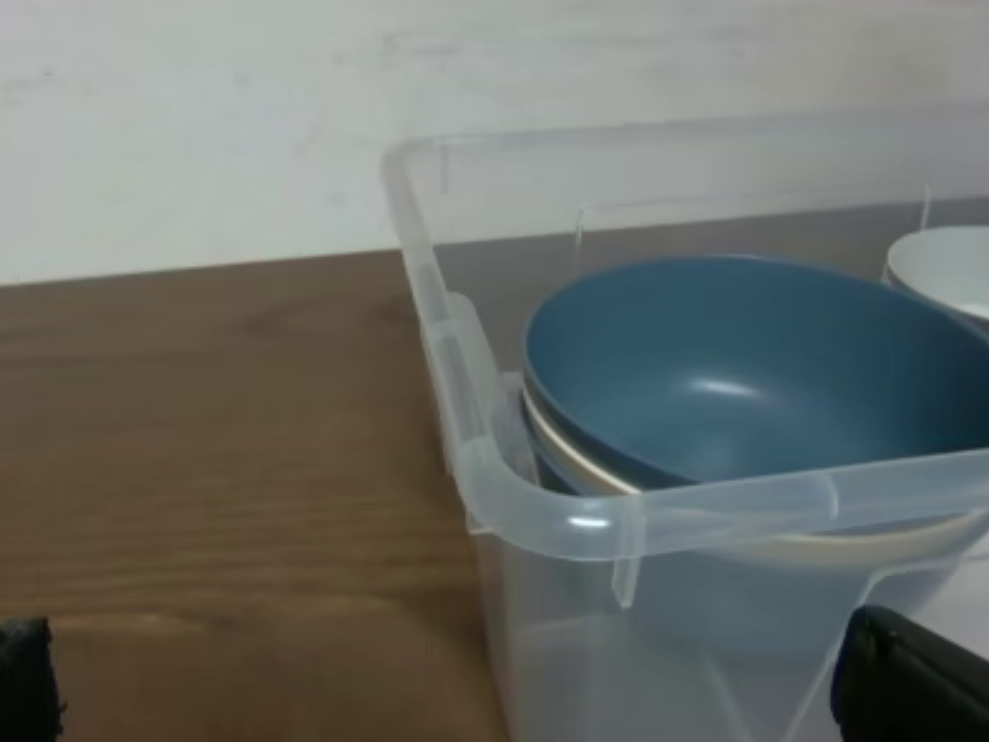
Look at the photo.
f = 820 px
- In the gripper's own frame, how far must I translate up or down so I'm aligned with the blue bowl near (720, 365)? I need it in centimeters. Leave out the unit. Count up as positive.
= -8.3
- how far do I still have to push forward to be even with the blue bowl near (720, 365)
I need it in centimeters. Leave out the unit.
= 24.7
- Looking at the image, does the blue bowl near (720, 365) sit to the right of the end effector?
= yes
